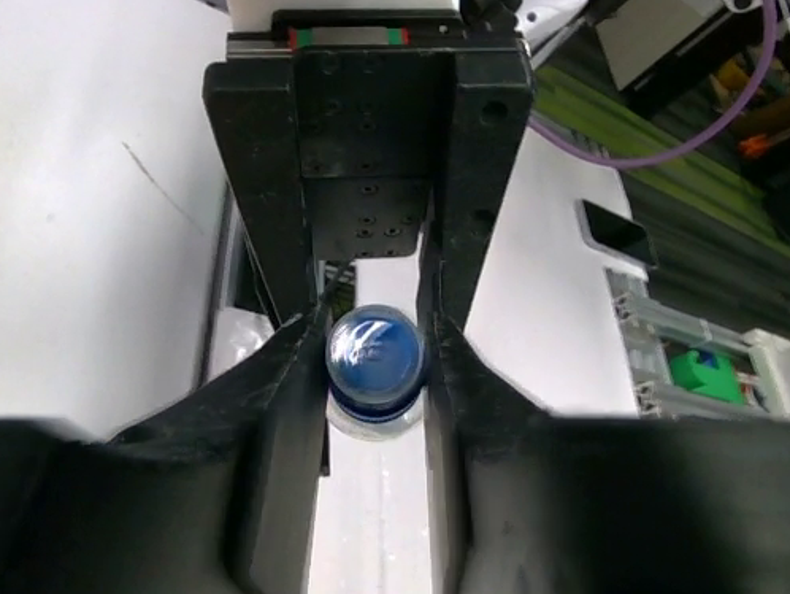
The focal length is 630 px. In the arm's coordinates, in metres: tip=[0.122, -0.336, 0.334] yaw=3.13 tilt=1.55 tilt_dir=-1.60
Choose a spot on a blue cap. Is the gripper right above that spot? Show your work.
Blue cap: pixel (375, 343)
Spot straight below the gripper: (100, 560)
Offset right in the image ≈ -0.016 m, ignoring height (the point only appears right of the landing spot because of the viewpoint)
Offset up in the image ≈ -0.023 m, ignoring height (the point only appears above the landing spot because of the viewpoint)
Image right, in the arm's axes = (cos(yaw), sin(yaw)) = (cos(3.13), sin(3.13)) = (-1.000, 0.012)
Image up, in the arm's axes = (-sin(yaw), cos(yaw)) = (-0.012, -1.000)
Move = offset right · image right + offset up · image up = -0.016 · (-1.000, 0.012) + (-0.023) · (-0.012, -1.000) = (0.016, 0.023) m
Goal = tip + move = (0.122, -0.336) + (0.016, 0.023) = (0.138, -0.313) m
Length of the move = √(0.016² + 0.023²) = 0.028 m
Lined up (within 0.02 m)? 0.028 ≥ 0.02, so no
